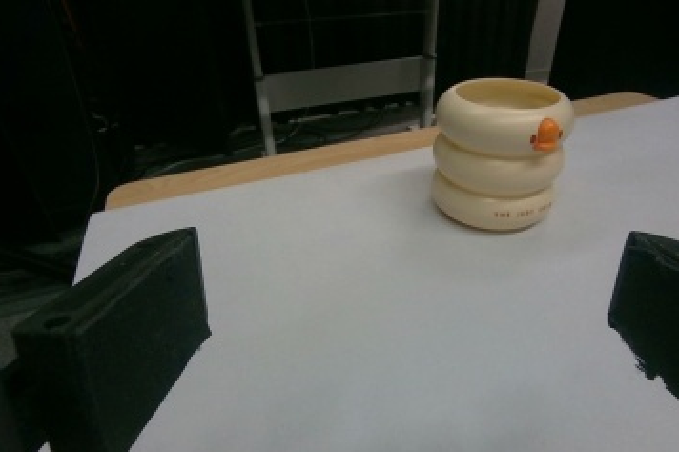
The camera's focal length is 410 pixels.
To pick up the cream ringed pen holder near <504, 117>, how wide is it across? Answer: 0.096 meters
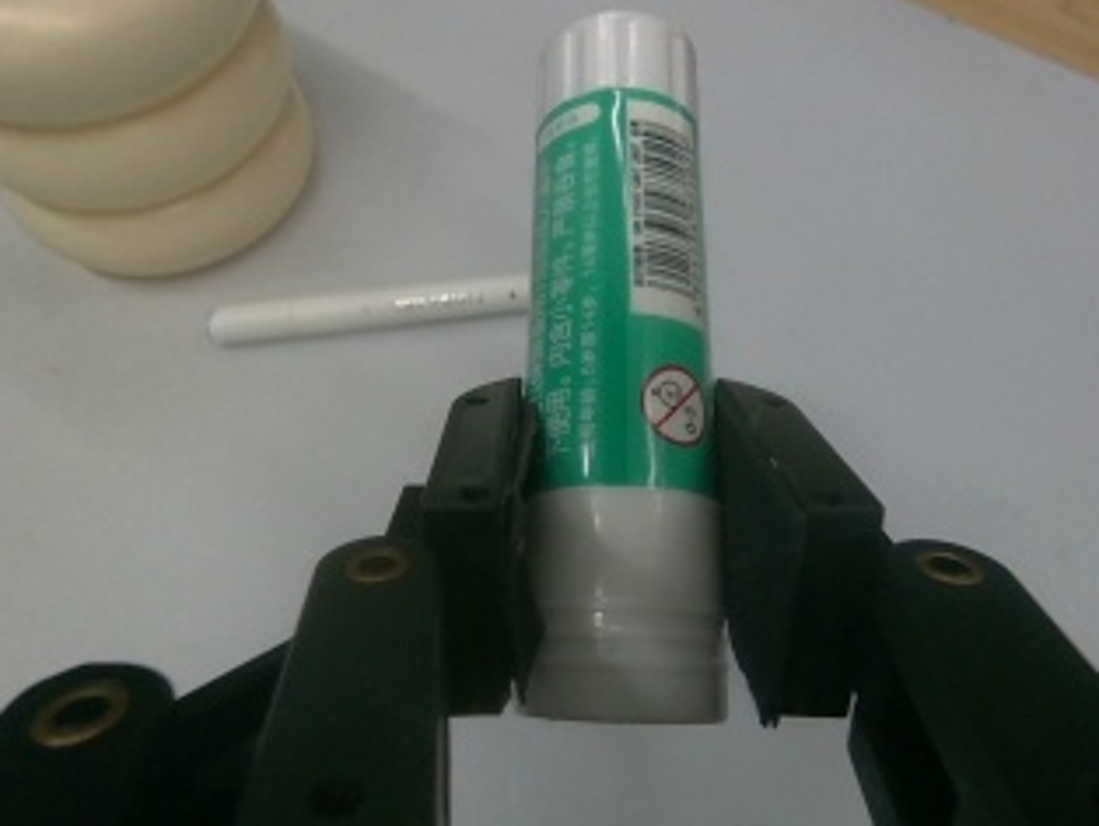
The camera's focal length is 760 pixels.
To pick up the green label near <617, 351>, how wide is it across? Answer: 0.023 meters
